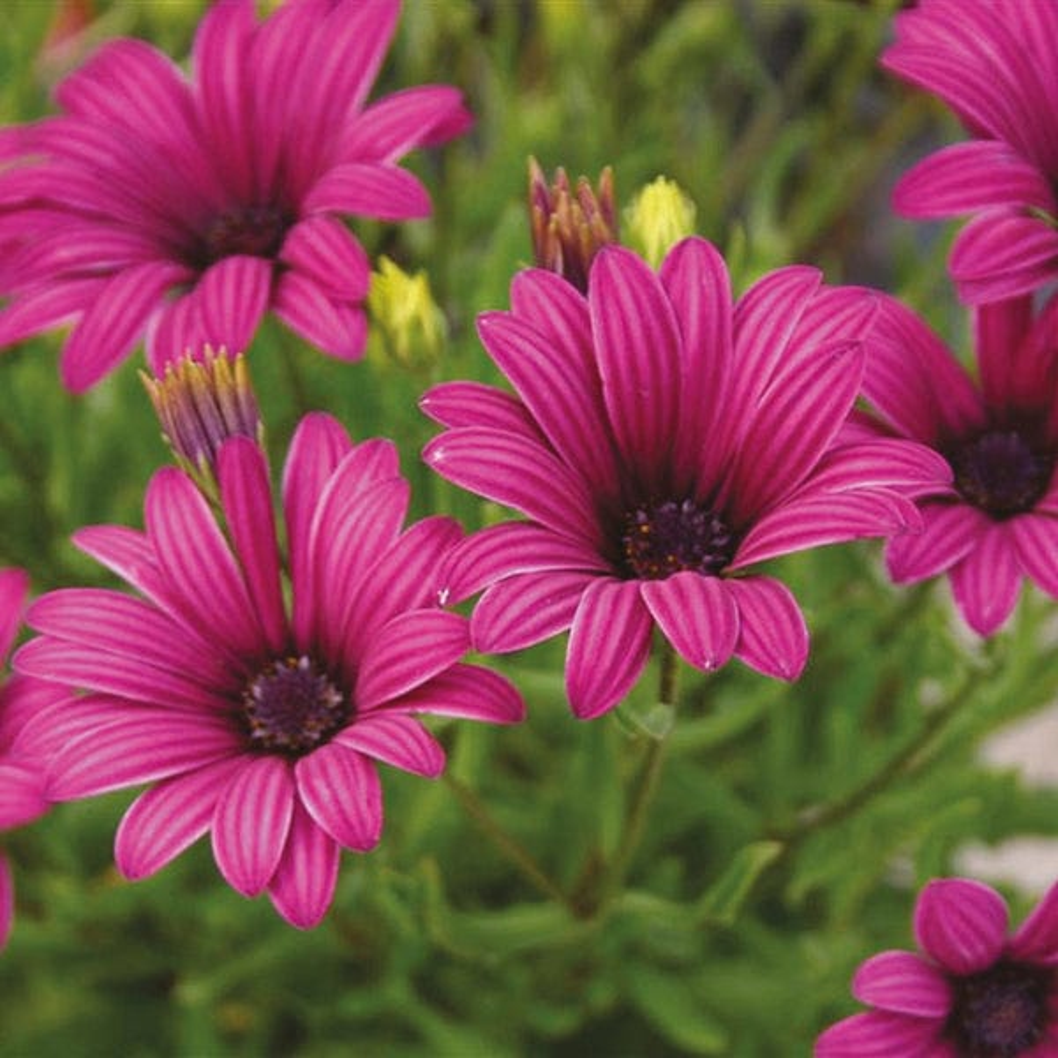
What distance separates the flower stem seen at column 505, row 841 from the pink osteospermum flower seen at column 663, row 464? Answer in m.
Approx. 0.053 m.
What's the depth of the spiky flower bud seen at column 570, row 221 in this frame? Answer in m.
Approx. 0.291 m.
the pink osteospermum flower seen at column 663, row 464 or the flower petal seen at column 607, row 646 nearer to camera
The flower petal.
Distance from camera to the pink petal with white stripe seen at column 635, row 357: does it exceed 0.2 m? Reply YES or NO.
YES.
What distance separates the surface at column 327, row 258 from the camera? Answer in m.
Approx. 0.303 m.
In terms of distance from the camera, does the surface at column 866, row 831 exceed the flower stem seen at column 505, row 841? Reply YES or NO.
YES.
